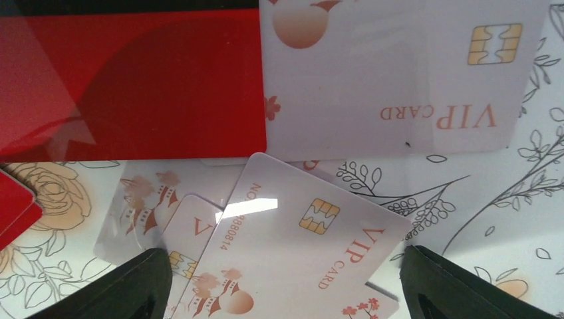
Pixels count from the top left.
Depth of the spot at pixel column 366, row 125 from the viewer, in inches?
About 3.0 in from the camera.
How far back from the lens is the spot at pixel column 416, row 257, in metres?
About 0.088 m.
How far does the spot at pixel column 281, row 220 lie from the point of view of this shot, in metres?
Depth: 0.089 m.
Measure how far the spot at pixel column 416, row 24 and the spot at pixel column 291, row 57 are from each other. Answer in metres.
I get 0.030 m.
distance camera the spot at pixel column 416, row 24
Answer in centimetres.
6.6 cm.
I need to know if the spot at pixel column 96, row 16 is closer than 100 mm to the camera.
Yes.
